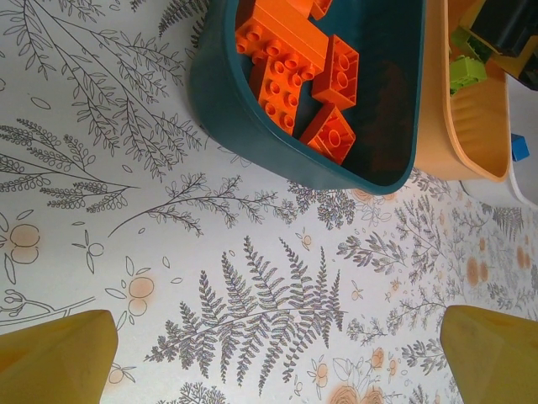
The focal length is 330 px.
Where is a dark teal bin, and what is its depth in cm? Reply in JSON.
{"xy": [252, 126], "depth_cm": 15.3}
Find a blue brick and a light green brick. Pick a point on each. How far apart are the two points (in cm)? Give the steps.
Blue brick: at (519, 147), depth ~ 45.1 cm
Light green brick: at (466, 71), depth ~ 33.5 cm
Gap across the image ~ 15.4 cm
Depth gap = 45.1 - 33.5 = 11.6 cm
Total distance = sqrt(gap across the image**2 + depth gap**2) = sqrt(15.4**2 + 11.6**2) = 19.3 cm
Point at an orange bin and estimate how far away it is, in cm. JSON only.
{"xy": [471, 143], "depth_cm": 40.6}
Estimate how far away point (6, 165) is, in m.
0.141
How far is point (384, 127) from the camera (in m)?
0.258
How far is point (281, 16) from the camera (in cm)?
20.6
